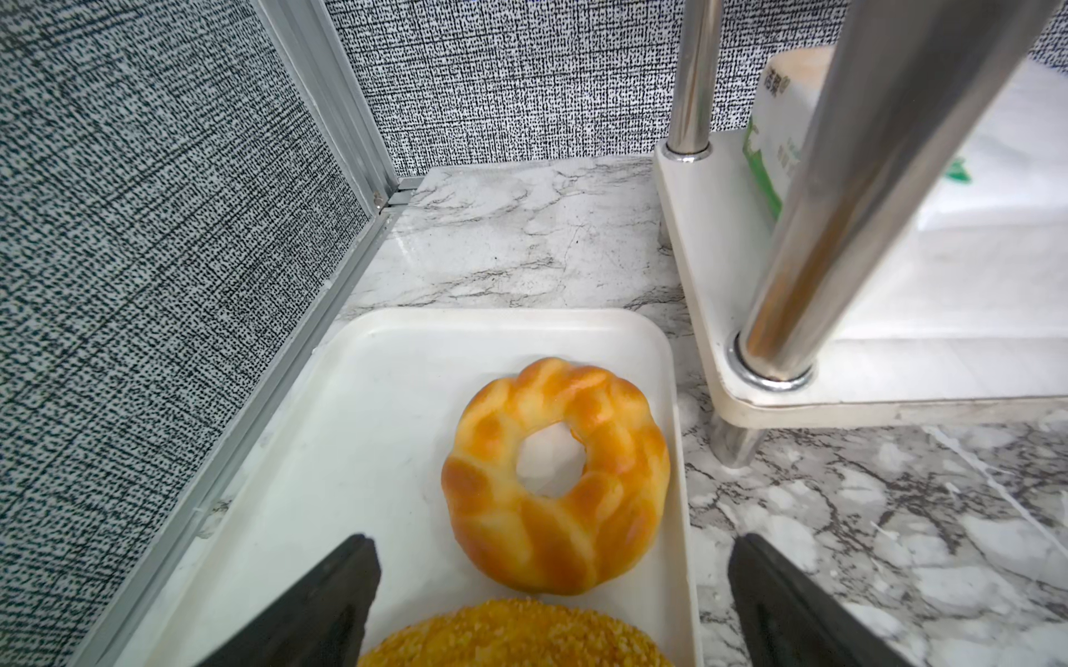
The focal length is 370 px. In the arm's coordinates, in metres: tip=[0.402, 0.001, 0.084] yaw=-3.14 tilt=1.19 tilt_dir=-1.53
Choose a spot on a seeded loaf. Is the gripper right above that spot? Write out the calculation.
Seeded loaf: at (514, 635)
Spot straight below the gripper: (562, 592)
Offset right in the picture ≈ -0.015 m
Offset up in the picture ≈ -0.013 m
Picture right, in the arm's axes = (cos(yaw), sin(yaw)) = (cos(-3.14), sin(-3.14)) = (-1.000, -0.002)
Picture up, in the arm's axes = (-sin(yaw), cos(yaw)) = (0.002, -1.000)
Move = offset right * picture right + offset up * picture up = -0.015 * (-1.000, -0.002) + (-0.013) * (0.002, -1.000) = (0.015, 0.013) m
New position = tip + move = (0.402, 0.001) + (0.015, 0.013) = (0.417, 0.014) m
Distance to move = sqrt(0.015^2 + 0.013^2) = 0.01985 m
Lined up (within 0.02 m)? 0.01985 < 0.02, so yes
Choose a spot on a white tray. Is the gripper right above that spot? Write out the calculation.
White tray: at (369, 404)
Spot straight below the gripper: (562, 592)
Offset right in the picture ≈ -0.116 m
Offset up in the picture ≈ 0.096 m
Picture right, in the arm's axes = (cos(yaw), sin(yaw)) = (cos(-3.14), sin(-3.14)) = (-1.000, -0.002)
Picture up, in the arm's axes = (-sin(yaw), cos(yaw)) = (0.002, -1.000)
Move = offset right * picture right + offset up * picture up = -0.116 * (-1.000, -0.002) + 0.096 * (0.002, -1.000) = (0.116, -0.096) m
New position = tip + move = (0.402, 0.001) + (0.116, -0.096) = (0.518, -0.095) m
Distance to move = sqrt(0.116^2 + (-0.096)^2) = 0.151 m
Lined up (within 0.02 m)? 0.151 >= 0.02, so no
